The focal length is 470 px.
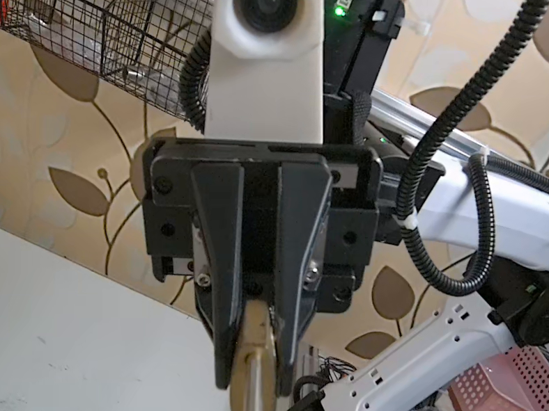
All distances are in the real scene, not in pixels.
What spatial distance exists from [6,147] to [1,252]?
17.5cm

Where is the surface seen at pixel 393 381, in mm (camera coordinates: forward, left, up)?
(465, -121, -170)

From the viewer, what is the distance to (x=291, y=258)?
151 mm

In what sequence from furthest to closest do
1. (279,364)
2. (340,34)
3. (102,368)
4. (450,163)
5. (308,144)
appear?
(102,368)
(450,163)
(340,34)
(308,144)
(279,364)

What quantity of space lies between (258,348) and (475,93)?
0.15 m

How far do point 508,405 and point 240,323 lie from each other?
806 mm

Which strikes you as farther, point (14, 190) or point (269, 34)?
point (14, 190)

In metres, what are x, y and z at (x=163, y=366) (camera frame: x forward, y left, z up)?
(0.640, 0.160, -0.218)

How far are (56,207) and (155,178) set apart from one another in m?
0.70

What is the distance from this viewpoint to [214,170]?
0.17 m

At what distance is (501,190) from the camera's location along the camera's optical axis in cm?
36.7

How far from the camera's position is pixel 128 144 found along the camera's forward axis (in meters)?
0.75

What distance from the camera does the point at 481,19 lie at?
2.116 feet

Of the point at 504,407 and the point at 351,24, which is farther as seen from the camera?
the point at 504,407

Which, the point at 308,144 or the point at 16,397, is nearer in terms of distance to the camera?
the point at 308,144

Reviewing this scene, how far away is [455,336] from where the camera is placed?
0.46 meters

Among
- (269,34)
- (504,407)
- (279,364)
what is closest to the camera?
(279,364)

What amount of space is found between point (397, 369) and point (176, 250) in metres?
0.34

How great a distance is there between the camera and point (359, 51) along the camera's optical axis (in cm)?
26.0

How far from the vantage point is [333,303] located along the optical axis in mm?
209

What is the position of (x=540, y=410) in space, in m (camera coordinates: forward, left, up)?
(0.942, -0.545, -0.399)

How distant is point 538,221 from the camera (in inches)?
15.22

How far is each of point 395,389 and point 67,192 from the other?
0.61 meters
